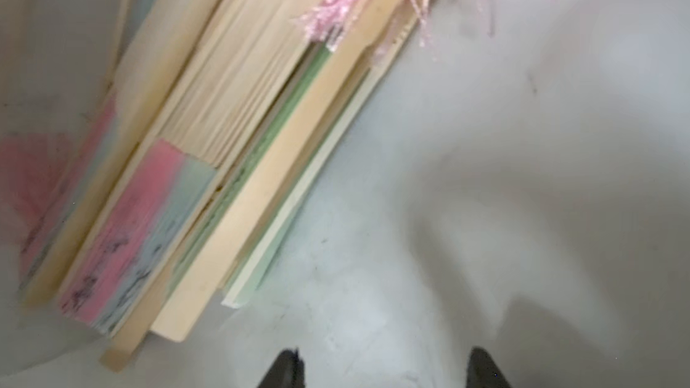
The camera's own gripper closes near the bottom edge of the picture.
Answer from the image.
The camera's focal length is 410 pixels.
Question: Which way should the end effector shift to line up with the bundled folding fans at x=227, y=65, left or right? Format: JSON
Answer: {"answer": "left"}

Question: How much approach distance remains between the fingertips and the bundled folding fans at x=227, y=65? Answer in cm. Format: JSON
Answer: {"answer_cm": 6.2}

